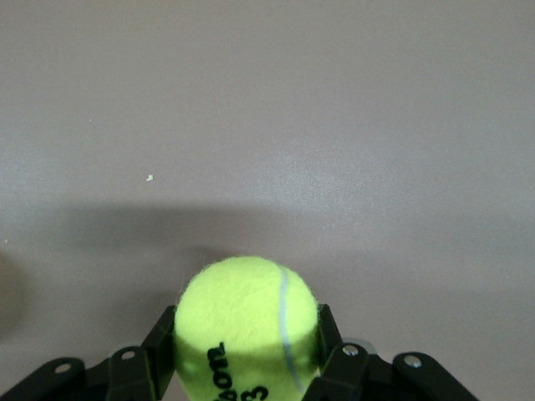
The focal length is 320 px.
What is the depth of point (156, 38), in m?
0.224
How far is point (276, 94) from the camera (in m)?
0.226
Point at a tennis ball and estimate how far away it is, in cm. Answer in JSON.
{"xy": [246, 315], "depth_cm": 12.5}
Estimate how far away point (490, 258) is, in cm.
23.0
